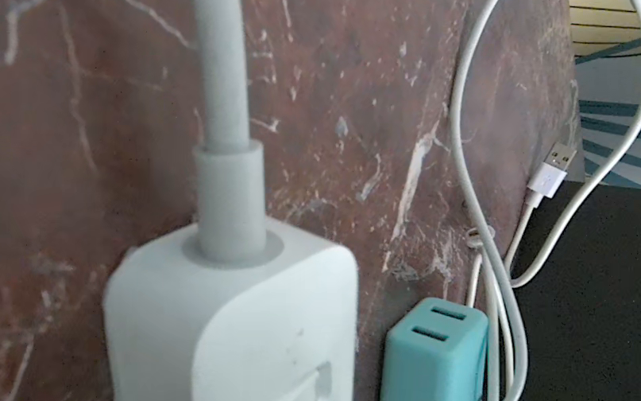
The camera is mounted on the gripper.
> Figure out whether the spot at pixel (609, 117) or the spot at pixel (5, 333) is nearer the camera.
The spot at pixel (5, 333).
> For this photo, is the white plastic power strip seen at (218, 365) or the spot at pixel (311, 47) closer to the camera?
The white plastic power strip seen at (218, 365).
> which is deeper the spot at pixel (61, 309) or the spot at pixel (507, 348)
The spot at pixel (507, 348).
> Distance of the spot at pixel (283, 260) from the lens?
3.4 in.
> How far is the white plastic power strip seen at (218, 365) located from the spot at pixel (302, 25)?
3.0 in.
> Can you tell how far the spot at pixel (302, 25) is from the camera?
4.8 in.
